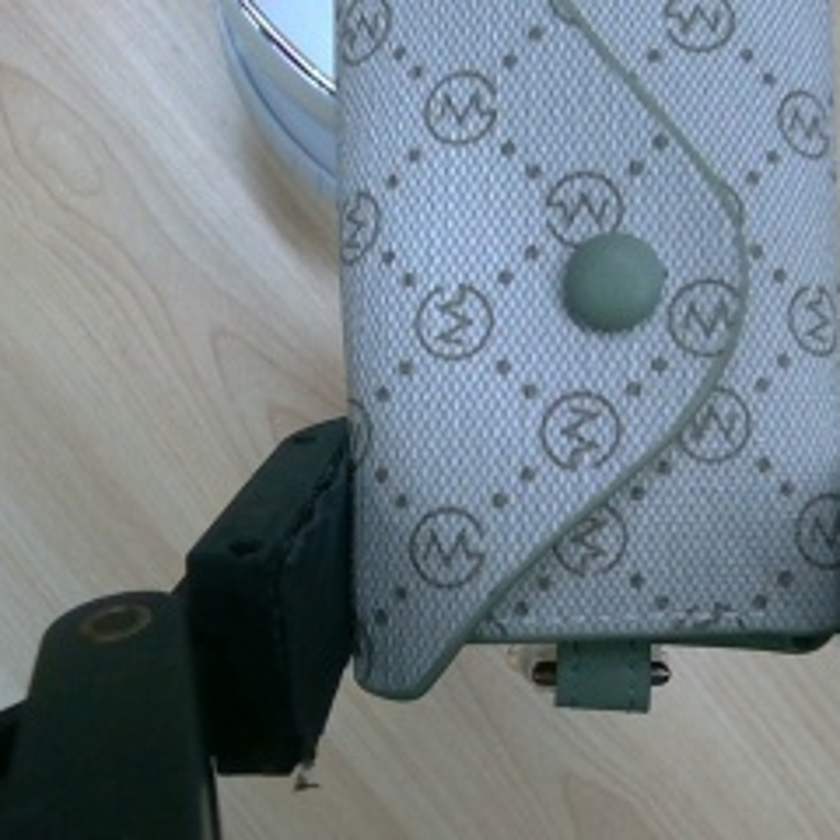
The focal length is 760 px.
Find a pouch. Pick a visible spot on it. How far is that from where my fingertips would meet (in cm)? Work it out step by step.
Where the fingertips would meet: pixel (587, 463), depth: about 11.2 cm
Pouch: pixel (593, 316), depth: about 8.0 cm
Forward = object depth - fingertip depth = 8.0 - 11.2 = -3.2 cm
Right of the fingertips: about -0.2 cm
Down from the fingertips: about -1.7 cm
Straight-line distance = sqrt(forward^2 + right^2 + down^2) = sqrt((-3.2)^2 + (-0.2)^2 + (-1.7)^2) = 3.6 cm
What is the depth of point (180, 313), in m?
0.225
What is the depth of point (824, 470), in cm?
8.3
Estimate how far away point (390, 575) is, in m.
0.082
